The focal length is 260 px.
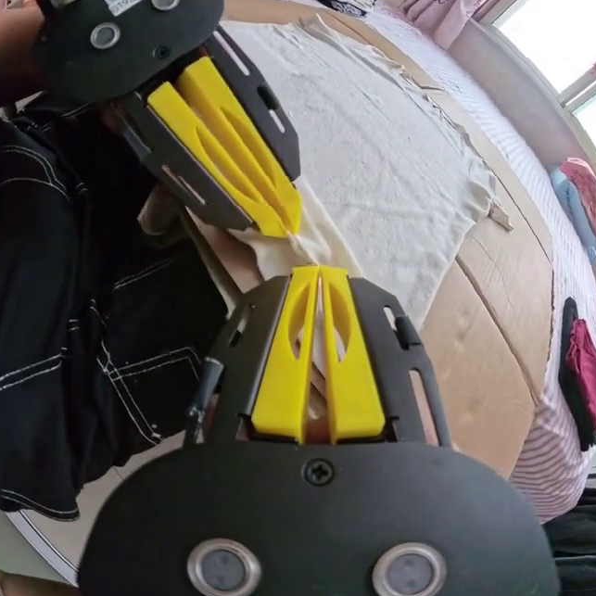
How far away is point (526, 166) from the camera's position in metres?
0.952

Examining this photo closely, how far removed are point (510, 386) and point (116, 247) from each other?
1.773 ft

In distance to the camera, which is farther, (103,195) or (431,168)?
(431,168)

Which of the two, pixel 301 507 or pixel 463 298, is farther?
pixel 463 298

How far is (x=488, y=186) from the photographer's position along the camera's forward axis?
1.567 feet

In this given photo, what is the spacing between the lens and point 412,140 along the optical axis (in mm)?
380

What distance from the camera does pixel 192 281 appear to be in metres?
0.212

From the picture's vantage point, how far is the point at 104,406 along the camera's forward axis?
0.170m

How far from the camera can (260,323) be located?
0.089 meters

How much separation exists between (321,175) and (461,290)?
0.775 ft

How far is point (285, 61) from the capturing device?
317 mm

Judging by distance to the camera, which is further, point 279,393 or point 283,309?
point 283,309

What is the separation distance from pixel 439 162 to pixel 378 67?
0.328 meters

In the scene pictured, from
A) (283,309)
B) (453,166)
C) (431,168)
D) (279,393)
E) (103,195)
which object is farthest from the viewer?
(453,166)

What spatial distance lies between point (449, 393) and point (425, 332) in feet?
0.254

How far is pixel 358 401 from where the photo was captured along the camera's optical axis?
0.216 feet

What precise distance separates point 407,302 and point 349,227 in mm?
98

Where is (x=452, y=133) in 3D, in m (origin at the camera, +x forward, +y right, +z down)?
(0.501, 0.388, -0.412)

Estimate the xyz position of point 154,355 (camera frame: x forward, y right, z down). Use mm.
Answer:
(191, -115, 47)

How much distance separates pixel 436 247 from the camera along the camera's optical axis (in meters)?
0.299

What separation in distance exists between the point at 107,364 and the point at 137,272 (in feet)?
0.279

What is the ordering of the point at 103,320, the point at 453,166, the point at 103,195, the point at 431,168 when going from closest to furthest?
the point at 103,320 < the point at 103,195 < the point at 431,168 < the point at 453,166

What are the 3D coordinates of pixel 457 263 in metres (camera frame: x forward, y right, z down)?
(0.321, 0.223, -0.045)
